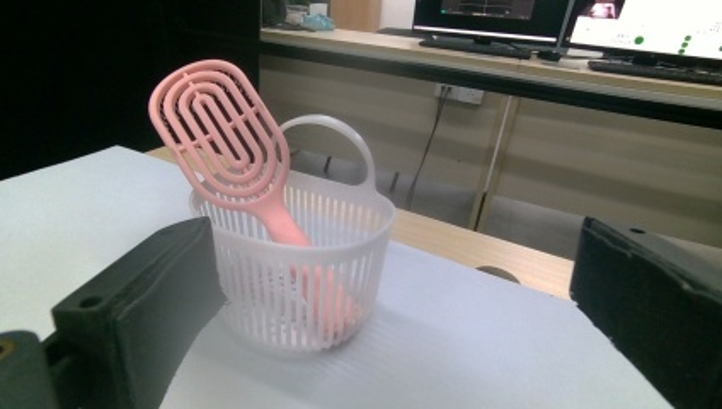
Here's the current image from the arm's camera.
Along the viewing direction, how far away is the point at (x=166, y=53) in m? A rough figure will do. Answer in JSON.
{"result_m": 1.3}

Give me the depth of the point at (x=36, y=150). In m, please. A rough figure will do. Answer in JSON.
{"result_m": 1.1}

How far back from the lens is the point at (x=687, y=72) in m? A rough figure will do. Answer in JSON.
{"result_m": 1.2}

